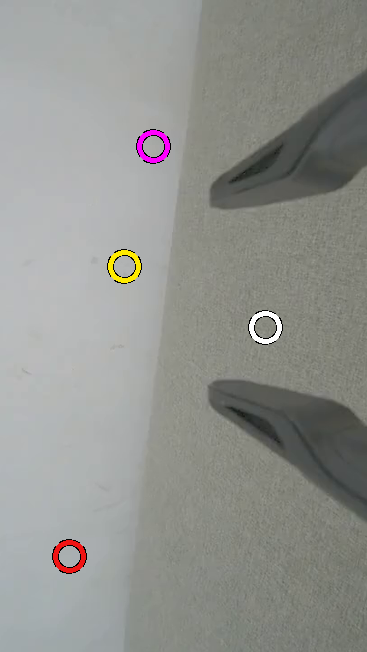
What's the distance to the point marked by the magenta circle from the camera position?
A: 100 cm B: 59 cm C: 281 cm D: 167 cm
B
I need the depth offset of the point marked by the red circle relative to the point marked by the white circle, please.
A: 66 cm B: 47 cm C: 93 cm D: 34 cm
D
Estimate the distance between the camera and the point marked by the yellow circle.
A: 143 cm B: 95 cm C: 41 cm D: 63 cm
D
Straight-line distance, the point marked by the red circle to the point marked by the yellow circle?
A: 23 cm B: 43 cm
B
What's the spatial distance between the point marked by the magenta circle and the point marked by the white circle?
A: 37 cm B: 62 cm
A
